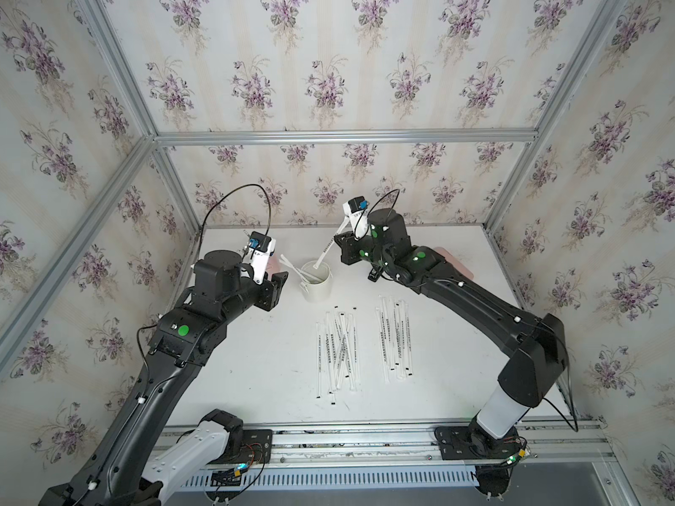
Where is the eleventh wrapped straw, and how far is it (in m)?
(355, 323), 0.957 m
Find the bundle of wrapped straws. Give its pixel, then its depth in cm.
(309, 277), 97.0 cm
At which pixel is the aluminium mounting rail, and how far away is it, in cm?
(560, 447), 76.1 cm
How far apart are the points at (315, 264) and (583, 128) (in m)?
0.799
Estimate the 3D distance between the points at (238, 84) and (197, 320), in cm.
72.0
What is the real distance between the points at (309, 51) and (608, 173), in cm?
82.1
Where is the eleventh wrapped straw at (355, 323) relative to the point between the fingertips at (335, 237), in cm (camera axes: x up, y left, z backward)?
-25.6, -6.1, -16.9
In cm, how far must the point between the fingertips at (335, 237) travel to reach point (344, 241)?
10.9
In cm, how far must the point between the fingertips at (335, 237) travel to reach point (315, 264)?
14.0
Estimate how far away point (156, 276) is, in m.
1.006
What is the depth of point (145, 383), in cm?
40.6
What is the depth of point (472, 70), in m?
0.859
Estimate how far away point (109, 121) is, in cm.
79.7
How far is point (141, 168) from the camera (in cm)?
87.3
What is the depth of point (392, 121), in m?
0.966
